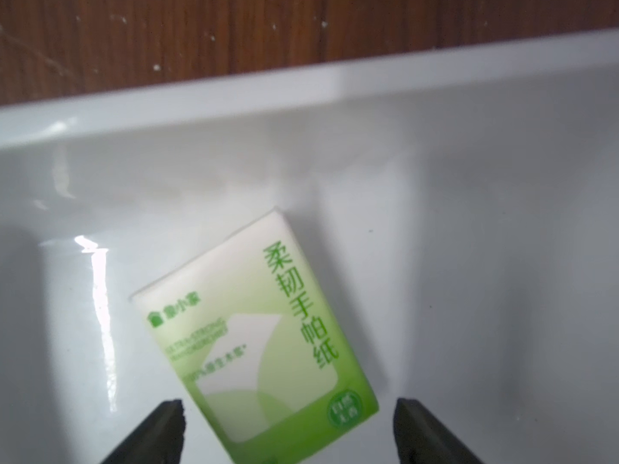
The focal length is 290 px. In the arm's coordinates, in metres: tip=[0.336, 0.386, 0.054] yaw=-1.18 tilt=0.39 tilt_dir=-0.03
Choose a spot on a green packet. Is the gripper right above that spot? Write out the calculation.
Green packet: pixel (262, 347)
Spot straight below the gripper: (286, 420)
Error right in the picture ≈ -0.009 m
Error up in the picture ≈ 0.026 m
Picture right, in the arm's axes = (cos(yaw), sin(yaw)) = (cos(-1.18), sin(-1.18)) = (0.381, -0.925)
Picture up, in the arm's axes = (-sin(yaw), cos(yaw)) = (0.925, 0.381)
Move = error right · picture right + error up · picture up = -0.009 · (0.381, -0.925) + 0.026 · (0.925, 0.381) = (0.021, 0.018) m
Target = tip + move = (0.336, 0.386) + (0.021, 0.018) = (0.357, 0.404) m
Distance to move = √(0.021² + 0.018²) = 0.028 m
Lined up (within 0.02 m)? 0.028 ≥ 0.02, so no
